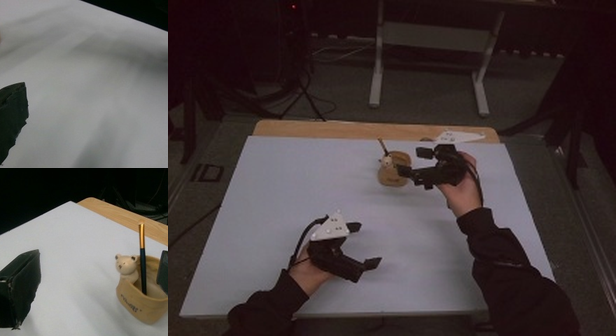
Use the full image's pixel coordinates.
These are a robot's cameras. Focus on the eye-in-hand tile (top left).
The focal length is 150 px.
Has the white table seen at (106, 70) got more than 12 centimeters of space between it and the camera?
yes
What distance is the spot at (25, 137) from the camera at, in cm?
16.6 centimeters
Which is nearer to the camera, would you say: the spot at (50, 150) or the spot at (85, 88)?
the spot at (50, 150)
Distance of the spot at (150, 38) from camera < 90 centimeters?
yes
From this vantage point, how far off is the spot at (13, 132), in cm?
7.3 centimeters
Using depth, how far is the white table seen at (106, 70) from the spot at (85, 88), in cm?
6.2 centimeters
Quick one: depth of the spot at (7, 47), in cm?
27.2 centimeters
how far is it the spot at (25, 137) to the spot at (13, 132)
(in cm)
10.4 centimeters
